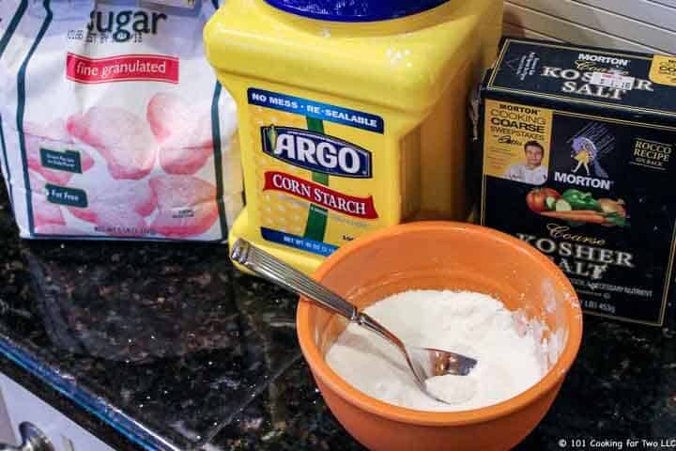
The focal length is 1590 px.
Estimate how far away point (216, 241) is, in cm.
91.5
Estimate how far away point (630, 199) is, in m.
0.787
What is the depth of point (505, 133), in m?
0.792
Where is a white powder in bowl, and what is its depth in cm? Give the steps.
Pixel: (448, 334)
Opposite edges: (330, 349), (540, 352)
Apparent span = √((540 − 330)² + (352 − 349)²) = 210 px
Real span ≈ 10.6 cm
Depth = focal length × real span / apparent span = 1590 × 10.6 / 210 = 80.3 cm
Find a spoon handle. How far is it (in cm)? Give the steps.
Pixel: (290, 278)
Opposite edges: (232, 247), (359, 317)
Apparent span = √((359 − 232)² + (317 − 247)²) = 145 px
Real span ≈ 7.1 cm
Depth = focal length × real span / apparent span = 1590 × 7.1 / 145 = 77.9 cm
